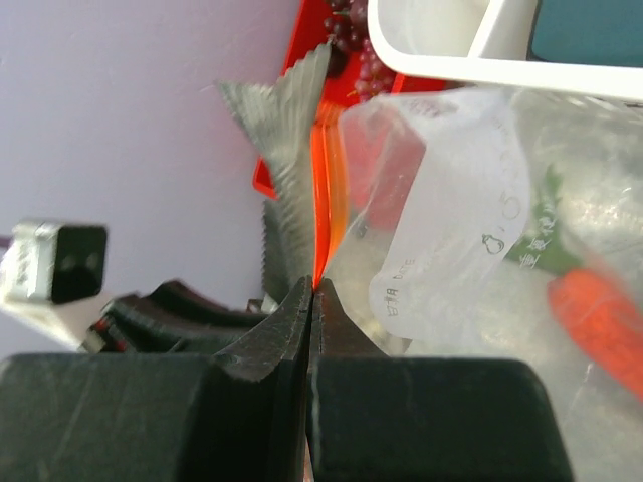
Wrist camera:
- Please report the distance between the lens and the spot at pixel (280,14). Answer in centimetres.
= 62.8
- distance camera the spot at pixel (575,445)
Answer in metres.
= 0.295
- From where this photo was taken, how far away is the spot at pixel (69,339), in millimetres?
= 187
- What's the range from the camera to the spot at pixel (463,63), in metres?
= 0.231
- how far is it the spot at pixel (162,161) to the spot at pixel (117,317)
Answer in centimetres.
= 46.5
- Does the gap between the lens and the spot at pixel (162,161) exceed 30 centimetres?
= Yes
